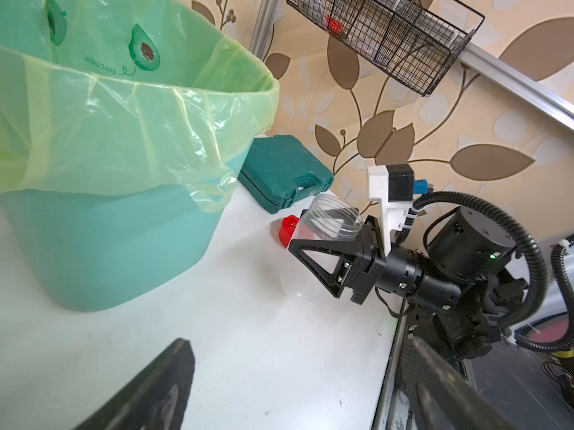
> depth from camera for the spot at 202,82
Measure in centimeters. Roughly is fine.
Roughly 29 cm
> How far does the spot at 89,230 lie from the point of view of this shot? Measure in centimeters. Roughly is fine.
Roughly 19 cm
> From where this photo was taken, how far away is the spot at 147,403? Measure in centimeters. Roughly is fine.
Roughly 7 cm
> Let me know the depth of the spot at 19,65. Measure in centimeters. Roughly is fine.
Roughly 11 cm
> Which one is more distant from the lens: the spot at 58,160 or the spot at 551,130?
The spot at 551,130
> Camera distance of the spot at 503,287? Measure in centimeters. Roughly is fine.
Roughly 29 cm
